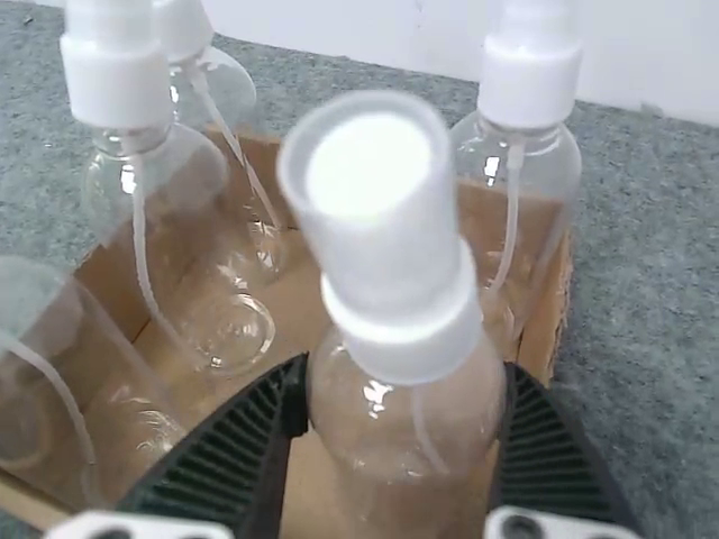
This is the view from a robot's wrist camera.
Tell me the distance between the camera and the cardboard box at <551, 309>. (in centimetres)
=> 17.7 cm
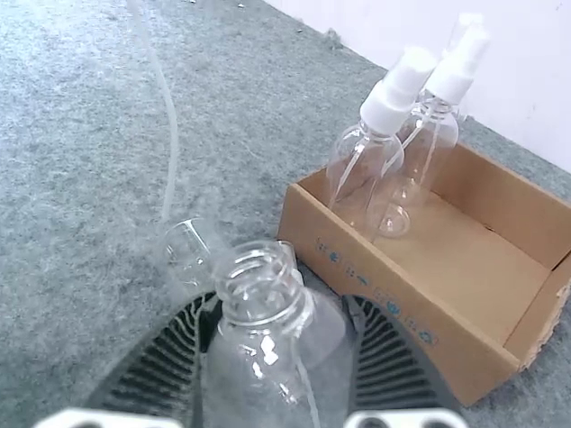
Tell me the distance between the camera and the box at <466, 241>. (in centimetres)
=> 32.1 cm
